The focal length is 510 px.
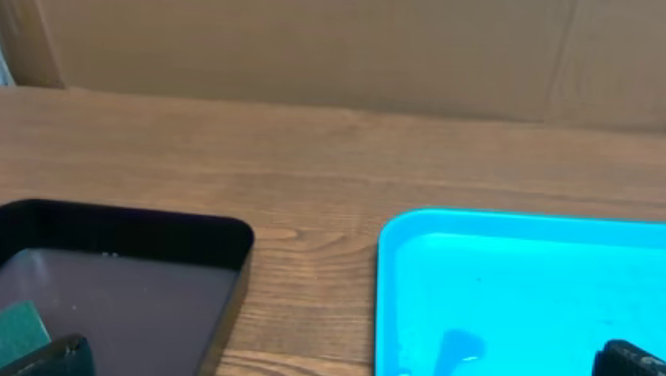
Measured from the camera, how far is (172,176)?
1.566 feet

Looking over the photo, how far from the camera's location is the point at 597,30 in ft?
1.72

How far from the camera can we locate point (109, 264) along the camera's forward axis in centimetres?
36.3

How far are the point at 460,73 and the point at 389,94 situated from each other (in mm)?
85

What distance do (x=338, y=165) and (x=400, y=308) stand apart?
199 mm

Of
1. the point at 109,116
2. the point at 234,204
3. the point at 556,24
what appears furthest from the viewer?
the point at 109,116

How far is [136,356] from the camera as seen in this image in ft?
0.97

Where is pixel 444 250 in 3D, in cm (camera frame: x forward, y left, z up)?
(38.3, -8.3, -4.7)

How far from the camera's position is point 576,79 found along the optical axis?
55.7cm

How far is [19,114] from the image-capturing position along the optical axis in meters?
0.59

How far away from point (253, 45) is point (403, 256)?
35.8 cm

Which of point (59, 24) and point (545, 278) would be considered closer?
point (545, 278)

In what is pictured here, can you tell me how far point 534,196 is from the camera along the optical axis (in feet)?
1.49

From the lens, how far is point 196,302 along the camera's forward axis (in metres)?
0.33

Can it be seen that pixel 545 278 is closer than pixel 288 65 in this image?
Yes

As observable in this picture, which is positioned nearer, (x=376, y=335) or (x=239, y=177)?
(x=376, y=335)

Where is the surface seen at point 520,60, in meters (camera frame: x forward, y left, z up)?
(0.554, -0.204, 0.139)

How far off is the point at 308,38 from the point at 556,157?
0.30 metres

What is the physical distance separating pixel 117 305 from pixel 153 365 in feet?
0.19

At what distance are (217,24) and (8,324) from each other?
1.421 feet

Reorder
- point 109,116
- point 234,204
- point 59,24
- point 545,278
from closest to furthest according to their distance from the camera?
1. point 545,278
2. point 234,204
3. point 109,116
4. point 59,24

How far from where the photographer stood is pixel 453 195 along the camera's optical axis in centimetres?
45.3

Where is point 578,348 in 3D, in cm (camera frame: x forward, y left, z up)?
(30.5, -14.8, -9.6)
